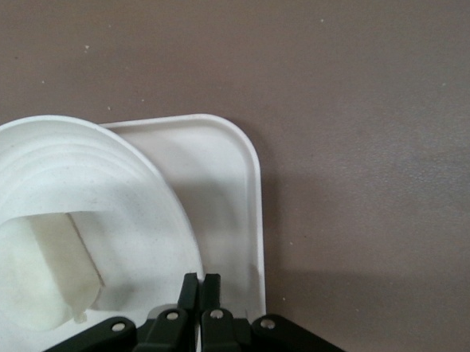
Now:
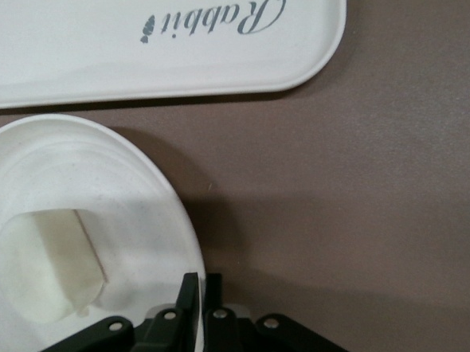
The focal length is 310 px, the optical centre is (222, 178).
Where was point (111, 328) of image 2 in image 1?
on the gripper
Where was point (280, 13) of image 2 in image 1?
out of view
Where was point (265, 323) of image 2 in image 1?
on the gripper
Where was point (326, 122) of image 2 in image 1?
out of view
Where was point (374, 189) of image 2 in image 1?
out of view
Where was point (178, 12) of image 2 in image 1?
out of view
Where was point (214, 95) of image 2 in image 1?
out of view
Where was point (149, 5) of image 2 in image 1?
out of view
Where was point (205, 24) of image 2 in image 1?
out of view
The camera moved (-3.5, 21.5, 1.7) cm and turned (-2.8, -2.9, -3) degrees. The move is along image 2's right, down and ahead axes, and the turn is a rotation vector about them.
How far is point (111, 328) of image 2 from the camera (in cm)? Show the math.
In image 1: it moves with the camera, so can't triangulate
Estimated depth ≈ 10.7 cm
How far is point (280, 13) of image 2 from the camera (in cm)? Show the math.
In image 1: out of view, so can't triangulate
Estimated depth ≈ 16.6 cm
